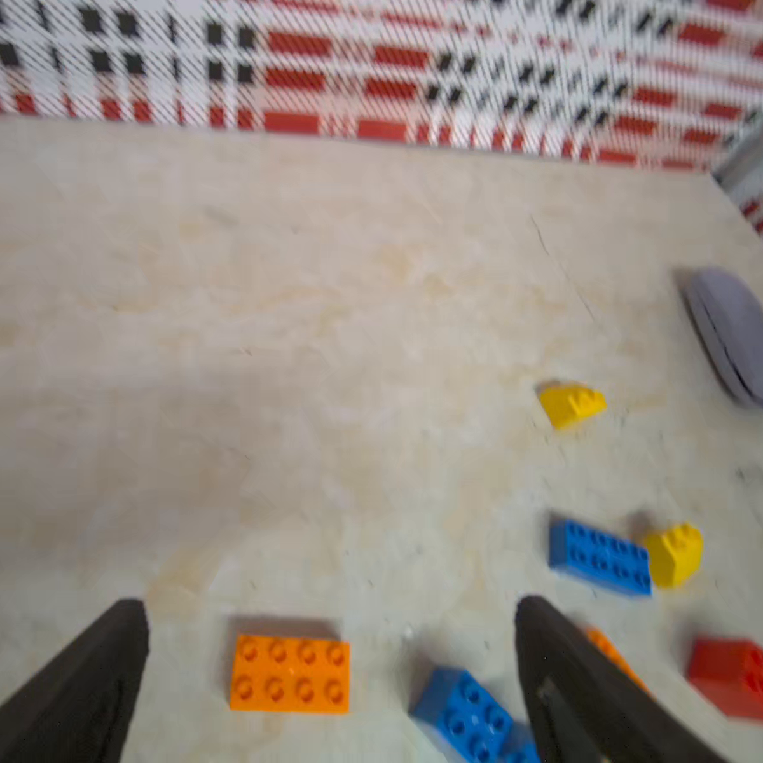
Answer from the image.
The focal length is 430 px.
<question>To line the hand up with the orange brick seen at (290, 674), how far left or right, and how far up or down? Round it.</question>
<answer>Left by 2 cm, down by 15 cm.</answer>
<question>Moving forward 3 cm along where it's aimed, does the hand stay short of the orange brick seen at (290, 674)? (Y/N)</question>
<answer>Y.</answer>
